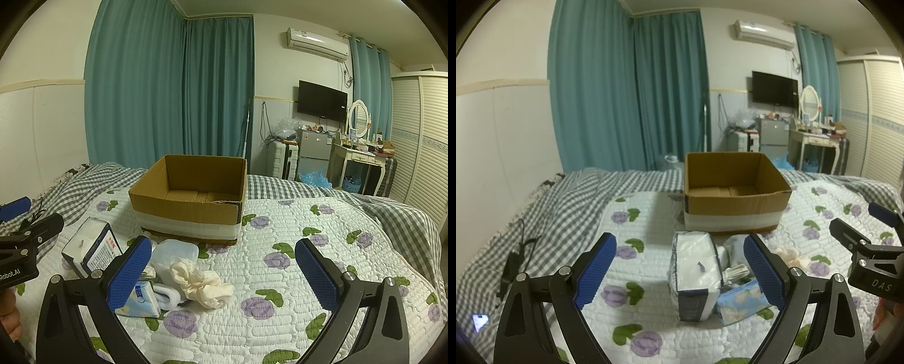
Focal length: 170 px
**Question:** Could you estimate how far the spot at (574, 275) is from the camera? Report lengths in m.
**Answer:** approx. 0.065 meters

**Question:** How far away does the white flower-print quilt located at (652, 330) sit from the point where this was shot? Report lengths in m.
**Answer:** approx. 0.182 meters

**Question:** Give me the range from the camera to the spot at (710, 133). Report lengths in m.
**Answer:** approx. 2.143 meters

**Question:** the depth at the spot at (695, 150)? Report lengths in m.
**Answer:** approx. 2.309 meters

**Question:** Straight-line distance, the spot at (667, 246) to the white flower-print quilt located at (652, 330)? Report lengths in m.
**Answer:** approx. 0.192 meters

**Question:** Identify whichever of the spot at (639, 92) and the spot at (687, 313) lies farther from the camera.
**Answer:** the spot at (639, 92)

